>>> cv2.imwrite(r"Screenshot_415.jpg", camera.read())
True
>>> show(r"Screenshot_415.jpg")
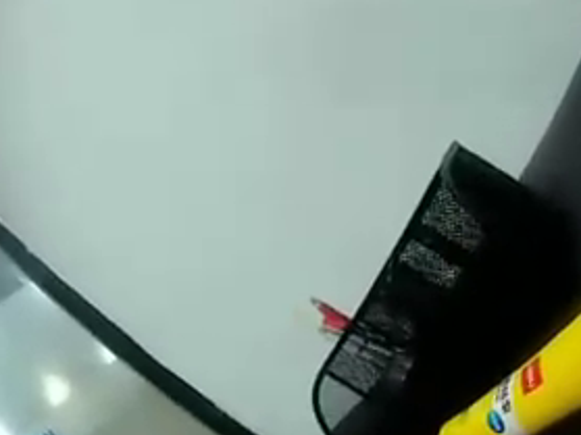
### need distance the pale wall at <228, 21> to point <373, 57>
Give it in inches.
9.7 in.

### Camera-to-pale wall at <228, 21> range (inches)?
26.2 in.

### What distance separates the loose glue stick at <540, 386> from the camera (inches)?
5.2 in.

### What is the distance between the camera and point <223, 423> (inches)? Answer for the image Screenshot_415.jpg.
40.5 in.

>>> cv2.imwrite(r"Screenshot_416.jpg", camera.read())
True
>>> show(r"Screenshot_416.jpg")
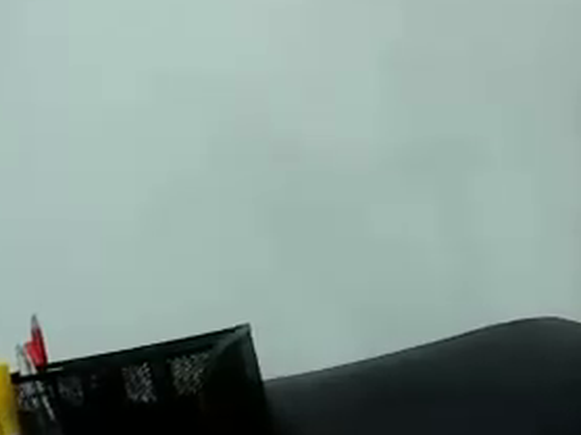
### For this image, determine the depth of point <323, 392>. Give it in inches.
17.5 in.

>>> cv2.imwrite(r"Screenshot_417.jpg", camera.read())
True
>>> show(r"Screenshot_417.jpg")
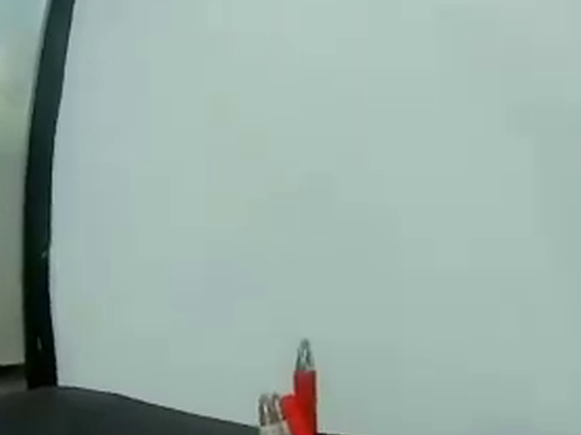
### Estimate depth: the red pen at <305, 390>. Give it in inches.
8.0 in.

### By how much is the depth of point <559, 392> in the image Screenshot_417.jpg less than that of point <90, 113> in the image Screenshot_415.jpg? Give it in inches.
21.0 in.

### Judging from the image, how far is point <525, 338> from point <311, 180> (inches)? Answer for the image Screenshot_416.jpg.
13.7 in.

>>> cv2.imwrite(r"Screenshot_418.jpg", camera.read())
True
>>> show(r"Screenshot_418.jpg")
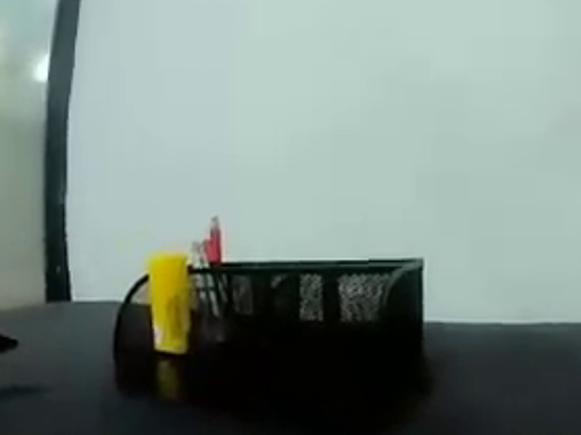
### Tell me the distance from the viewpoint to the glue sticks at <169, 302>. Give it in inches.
14.2 in.

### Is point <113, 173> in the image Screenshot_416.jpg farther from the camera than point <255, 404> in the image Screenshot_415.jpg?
No.

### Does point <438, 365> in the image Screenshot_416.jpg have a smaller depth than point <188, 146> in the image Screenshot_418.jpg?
Yes.

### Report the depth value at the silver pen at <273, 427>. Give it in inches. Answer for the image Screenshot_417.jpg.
7.4 in.

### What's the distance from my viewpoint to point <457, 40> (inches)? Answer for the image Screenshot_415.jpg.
20.8 in.

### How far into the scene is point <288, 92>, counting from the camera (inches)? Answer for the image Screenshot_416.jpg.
24.7 in.

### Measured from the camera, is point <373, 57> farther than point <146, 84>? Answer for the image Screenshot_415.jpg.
No.

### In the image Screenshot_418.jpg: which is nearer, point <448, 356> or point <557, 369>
Point <557, 369>.

